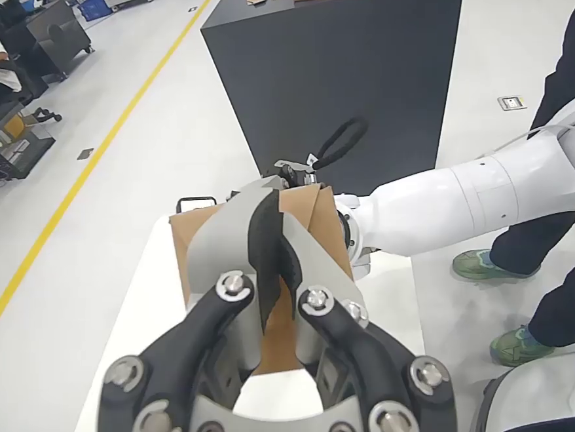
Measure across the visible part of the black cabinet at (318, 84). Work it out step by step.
Actual span ≈ 73.7 cm
Edge pixels: (231, 105), (455, 53)
Span in the image = √((455 − 231)² + (105 − 53)²) = 230 px
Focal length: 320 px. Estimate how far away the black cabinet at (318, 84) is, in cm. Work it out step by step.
Distance = focal length × actual span / span in the image = 320 × 73.7 / 230 = 102.5 cm
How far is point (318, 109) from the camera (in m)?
1.111
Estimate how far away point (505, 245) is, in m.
1.011
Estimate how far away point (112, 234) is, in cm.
180.4
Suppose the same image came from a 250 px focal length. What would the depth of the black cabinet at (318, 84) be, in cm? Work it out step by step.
Distance = focal length × actual span / span in the image = 250 × 73.7 / 230 = 80.1 cm
